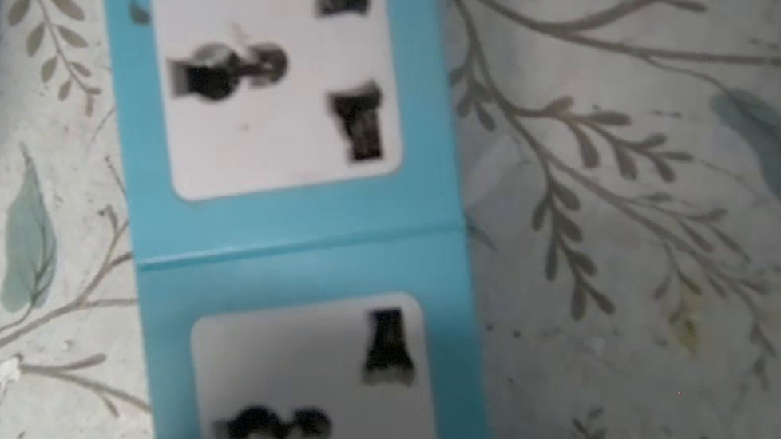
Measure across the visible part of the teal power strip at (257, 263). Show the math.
Real size ≈ 4.8 cm
Edges: (136, 278), (465, 240)
Size in pixels = sqrt((465 - 136)^2 + (278 - 240)^2) = 331 px
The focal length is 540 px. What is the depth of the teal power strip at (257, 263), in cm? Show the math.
Depth = focal length * real size / size in pixels = 540 * 4.8 / 331 = 7.8 cm
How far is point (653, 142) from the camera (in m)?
0.103
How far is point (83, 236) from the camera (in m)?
0.111
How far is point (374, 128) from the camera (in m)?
0.076
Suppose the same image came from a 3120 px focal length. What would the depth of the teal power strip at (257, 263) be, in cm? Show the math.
Depth = focal length * real size / size in pixels = 3120 * 4.8 / 331 = 45.2 cm
